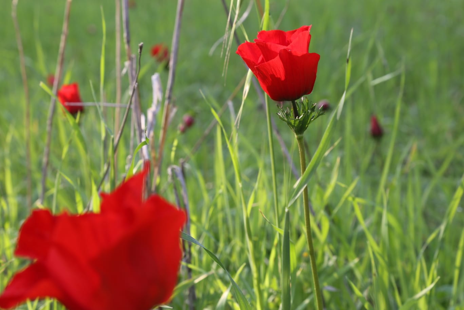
Operator: Can you estimate how wide the red flower in foreground at [282, 62] actually is? A rough figure will do.
Robot: 4 cm.
Operator: Looking at the picture, what's the actual width of the red flower petal at [288, 75]? A rough figure will do.
Robot: 3 cm.
Operator: What's the distance to the pale dry stick at [121, 125] from the camera position? A rough figure will do.
Robot: 41 cm.
Operator: Find the depth of the green grass blade at [313, 160]. A rough figure will do.
Robot: 34 cm.
